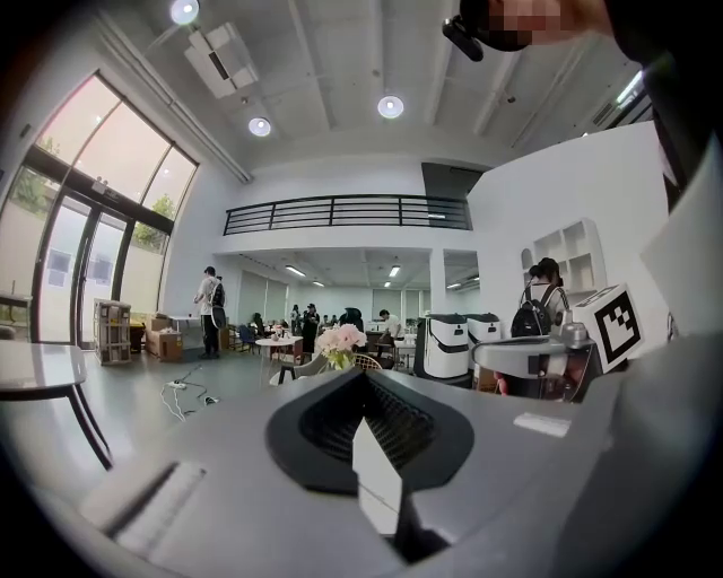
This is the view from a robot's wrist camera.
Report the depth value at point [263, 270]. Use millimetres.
5692
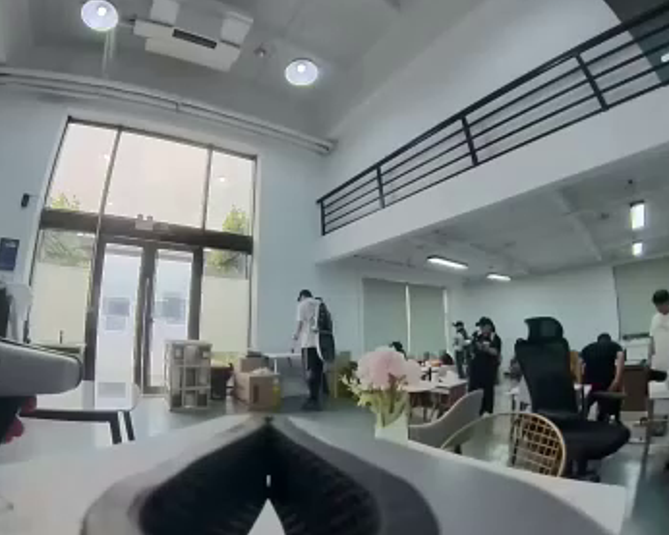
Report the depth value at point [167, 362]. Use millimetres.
3353
